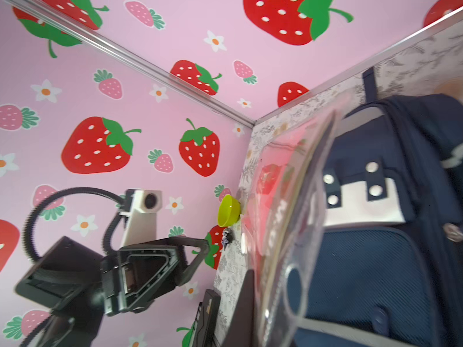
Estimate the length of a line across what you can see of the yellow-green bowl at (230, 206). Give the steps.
True size ≈ 10.2 cm
Edges: (226, 226), (231, 196)
Size in the image = √((231 − 226)² + (226 − 196)²) = 30 px
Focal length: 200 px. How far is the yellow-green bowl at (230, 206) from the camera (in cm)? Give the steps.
Distance from the camera = focal length × true size / size in the image = 200 × 10.2 / 30 = 68.0 cm
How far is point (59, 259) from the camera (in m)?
0.23
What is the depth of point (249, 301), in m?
0.07
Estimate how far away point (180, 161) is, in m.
0.76
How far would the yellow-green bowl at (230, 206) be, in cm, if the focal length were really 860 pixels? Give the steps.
Distance from the camera = focal length × true size / size in the image = 860 × 10.2 / 30 = 292.4 cm
